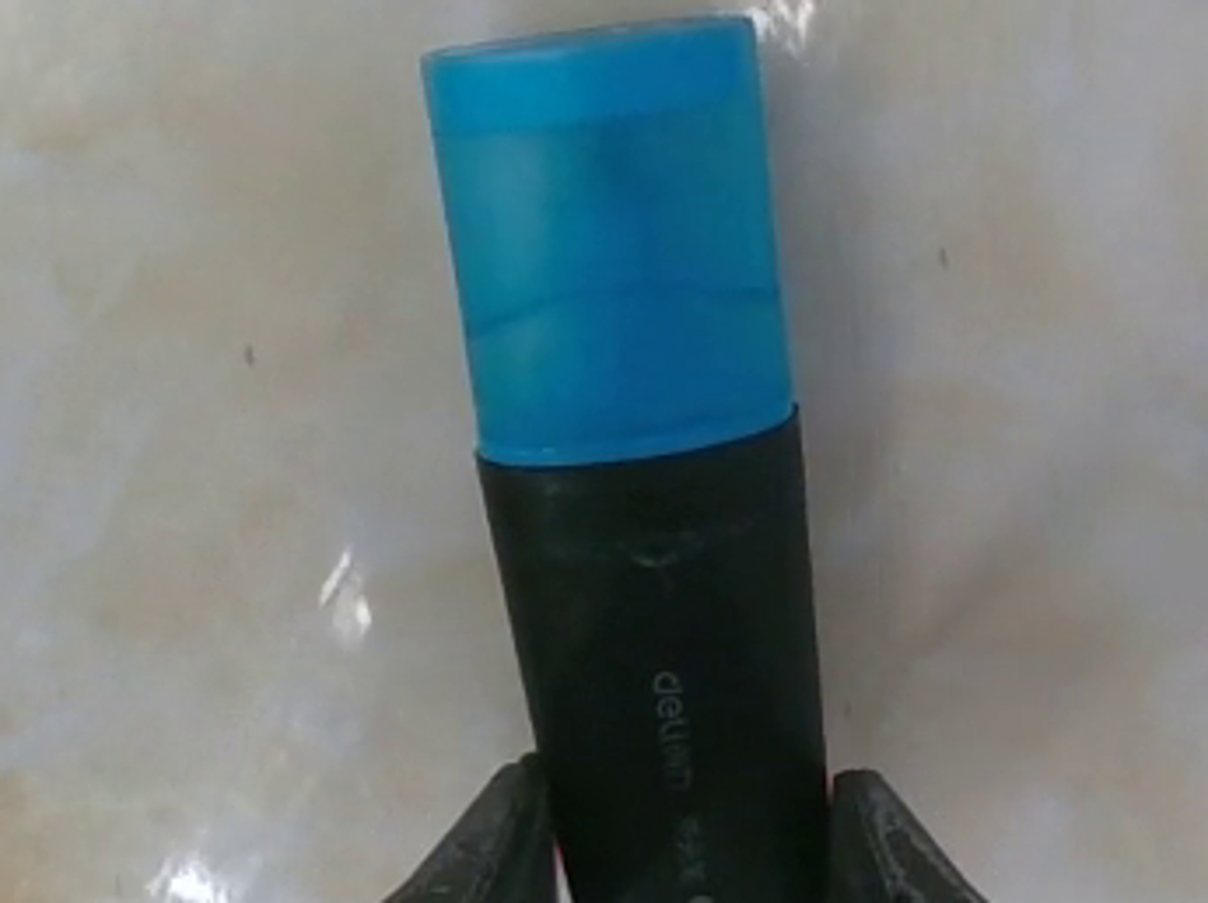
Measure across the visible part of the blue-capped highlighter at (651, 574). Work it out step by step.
True span: about 2.7 cm
Endpoints: (504, 591), (807, 557)
Span in the image = sqrt((807 - 504)^2 + (591 - 557)^2) = 305 px
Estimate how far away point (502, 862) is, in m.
0.118
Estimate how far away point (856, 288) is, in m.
0.142
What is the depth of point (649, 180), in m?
0.117
